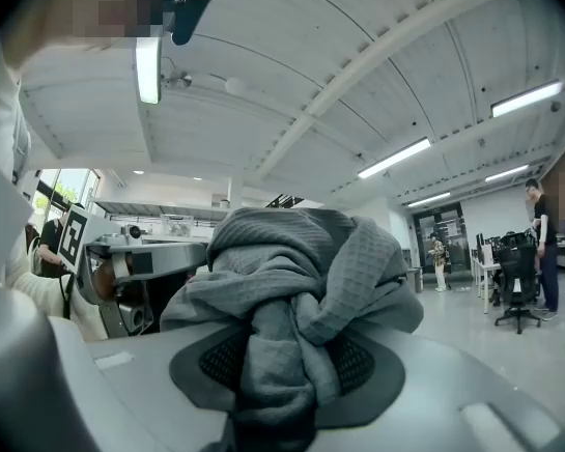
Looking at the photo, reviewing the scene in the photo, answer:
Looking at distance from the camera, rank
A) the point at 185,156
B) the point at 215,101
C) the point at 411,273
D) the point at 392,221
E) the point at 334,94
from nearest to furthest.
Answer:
the point at 334,94 < the point at 215,101 < the point at 185,156 < the point at 411,273 < the point at 392,221

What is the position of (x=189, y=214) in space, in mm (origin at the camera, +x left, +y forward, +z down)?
(1358, 2120, -188)

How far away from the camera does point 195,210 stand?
2.033 metres

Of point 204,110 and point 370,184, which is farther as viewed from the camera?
point 370,184

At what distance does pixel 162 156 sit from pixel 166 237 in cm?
156.1

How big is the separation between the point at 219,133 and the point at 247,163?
0.809m

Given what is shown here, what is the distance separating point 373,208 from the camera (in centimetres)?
408.9

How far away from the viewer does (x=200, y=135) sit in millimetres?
2002

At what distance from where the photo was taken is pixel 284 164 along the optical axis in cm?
285.5

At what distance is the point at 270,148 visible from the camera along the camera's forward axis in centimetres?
242.2

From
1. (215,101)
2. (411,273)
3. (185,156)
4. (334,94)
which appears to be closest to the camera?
(334,94)

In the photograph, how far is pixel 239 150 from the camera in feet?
7.992

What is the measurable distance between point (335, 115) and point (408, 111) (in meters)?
1.016

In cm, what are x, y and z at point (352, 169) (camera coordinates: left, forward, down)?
(-142.4, 295.3, -117.7)

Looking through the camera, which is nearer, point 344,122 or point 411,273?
point 344,122

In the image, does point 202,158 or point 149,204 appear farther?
point 202,158

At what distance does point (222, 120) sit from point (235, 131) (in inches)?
9.80

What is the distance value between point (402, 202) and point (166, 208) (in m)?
5.865

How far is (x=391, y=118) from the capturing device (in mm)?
1647

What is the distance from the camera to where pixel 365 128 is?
189.9 centimetres

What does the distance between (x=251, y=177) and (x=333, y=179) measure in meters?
1.793

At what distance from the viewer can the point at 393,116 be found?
5.277ft

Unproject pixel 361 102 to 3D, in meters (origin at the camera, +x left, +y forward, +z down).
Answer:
(-0.921, 1.507, -1.523)
